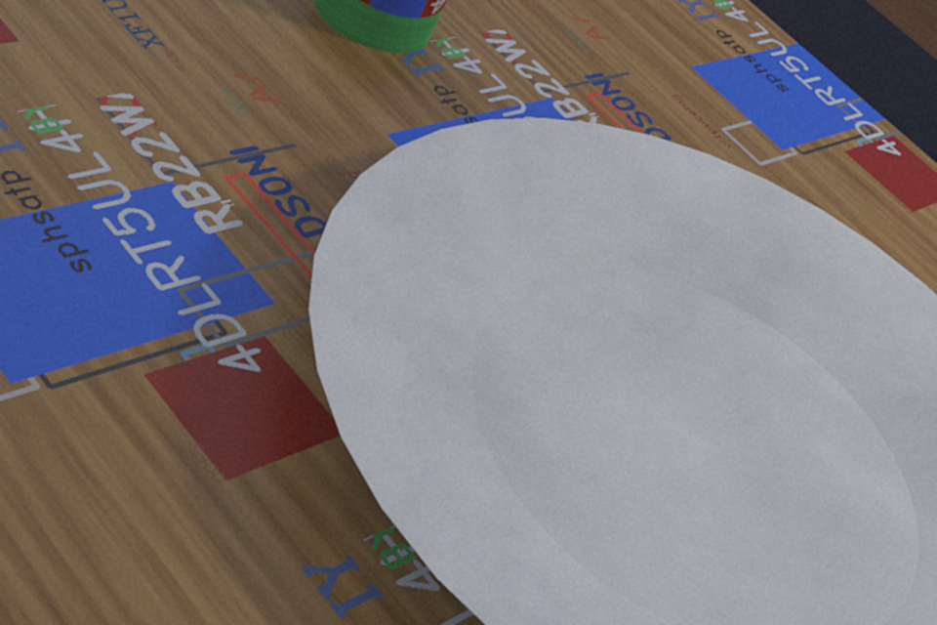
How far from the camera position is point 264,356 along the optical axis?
40.7 centimetres

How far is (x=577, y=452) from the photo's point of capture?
42.0cm

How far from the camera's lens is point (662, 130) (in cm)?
56.9

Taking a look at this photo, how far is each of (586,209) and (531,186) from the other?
0.067 ft

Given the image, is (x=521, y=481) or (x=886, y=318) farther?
(x=886, y=318)

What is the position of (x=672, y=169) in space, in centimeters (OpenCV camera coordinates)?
(6.7, -4.7, 51.6)

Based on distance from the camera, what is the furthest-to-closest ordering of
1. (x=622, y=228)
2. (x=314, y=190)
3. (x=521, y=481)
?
(x=622, y=228) → (x=314, y=190) → (x=521, y=481)

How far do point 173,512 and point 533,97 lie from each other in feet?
0.803

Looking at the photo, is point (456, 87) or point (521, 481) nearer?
point (521, 481)

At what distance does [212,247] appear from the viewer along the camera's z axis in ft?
1.410

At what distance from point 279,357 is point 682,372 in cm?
12.6

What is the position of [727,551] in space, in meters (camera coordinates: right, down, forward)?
(0.069, 0.063, 0.415)

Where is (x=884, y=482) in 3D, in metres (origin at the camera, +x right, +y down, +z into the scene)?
(0.123, 0.050, 0.462)

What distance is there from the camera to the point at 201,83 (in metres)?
0.482

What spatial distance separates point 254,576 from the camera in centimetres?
35.5

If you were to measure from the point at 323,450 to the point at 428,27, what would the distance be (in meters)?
0.200

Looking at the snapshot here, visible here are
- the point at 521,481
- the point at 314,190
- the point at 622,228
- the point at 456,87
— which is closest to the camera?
the point at 521,481

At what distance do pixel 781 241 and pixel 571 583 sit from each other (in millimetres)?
180

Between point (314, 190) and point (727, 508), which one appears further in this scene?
point (314, 190)

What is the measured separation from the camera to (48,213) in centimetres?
41.5

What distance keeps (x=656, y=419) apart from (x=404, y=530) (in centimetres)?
11.4

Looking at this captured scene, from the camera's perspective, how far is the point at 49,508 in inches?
13.67

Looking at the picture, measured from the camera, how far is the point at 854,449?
46.8 cm
